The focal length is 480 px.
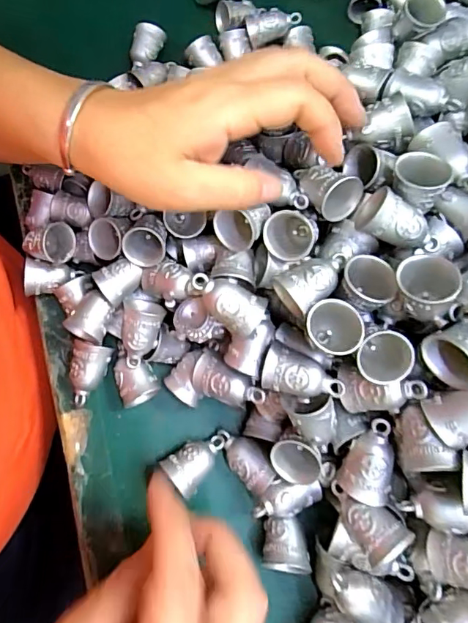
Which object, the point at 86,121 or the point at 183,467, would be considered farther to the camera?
the point at 183,467

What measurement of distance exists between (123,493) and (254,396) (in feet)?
0.325

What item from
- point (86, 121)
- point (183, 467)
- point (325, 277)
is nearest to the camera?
point (86, 121)

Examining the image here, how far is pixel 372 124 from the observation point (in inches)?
9.59

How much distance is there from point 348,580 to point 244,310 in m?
0.137

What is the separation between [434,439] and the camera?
243 mm

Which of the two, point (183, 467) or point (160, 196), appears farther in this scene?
point (183, 467)

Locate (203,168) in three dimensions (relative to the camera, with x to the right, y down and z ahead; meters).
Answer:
(-0.015, -0.068, 0.213)

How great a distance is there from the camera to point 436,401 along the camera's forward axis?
0.795 ft

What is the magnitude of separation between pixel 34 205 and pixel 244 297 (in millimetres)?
149

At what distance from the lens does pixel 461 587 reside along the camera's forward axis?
26.0 cm

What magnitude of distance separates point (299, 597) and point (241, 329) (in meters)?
0.156

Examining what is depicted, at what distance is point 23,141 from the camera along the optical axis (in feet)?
0.723

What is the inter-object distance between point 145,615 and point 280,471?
3.89 inches

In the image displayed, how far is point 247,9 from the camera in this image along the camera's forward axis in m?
0.324

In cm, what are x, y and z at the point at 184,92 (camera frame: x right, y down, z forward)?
(-2.3, -10.1, 20.0)

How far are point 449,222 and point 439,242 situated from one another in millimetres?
11

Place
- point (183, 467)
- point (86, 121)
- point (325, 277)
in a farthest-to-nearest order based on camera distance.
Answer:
point (183, 467) > point (325, 277) > point (86, 121)

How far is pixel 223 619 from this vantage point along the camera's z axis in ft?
0.712

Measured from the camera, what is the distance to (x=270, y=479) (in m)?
0.288

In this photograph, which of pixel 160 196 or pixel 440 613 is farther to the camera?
pixel 440 613

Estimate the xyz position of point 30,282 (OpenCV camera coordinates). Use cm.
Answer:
(-12.7, -2.0, 28.0)

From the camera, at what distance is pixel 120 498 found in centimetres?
29.5
